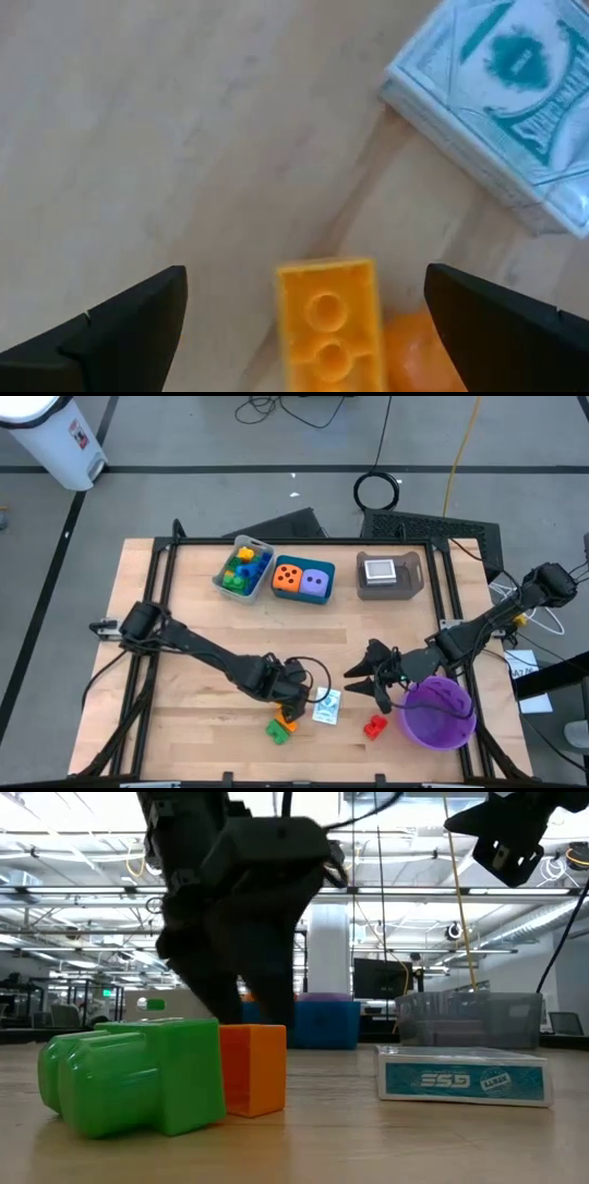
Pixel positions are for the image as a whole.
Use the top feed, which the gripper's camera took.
In camera coordinates, the yellow-orange brick at (330, 335) has a depth of 12 cm.
The lateral shift required before the jaws line up with the yellow-orange brick at (330, 335) is 1 cm right.
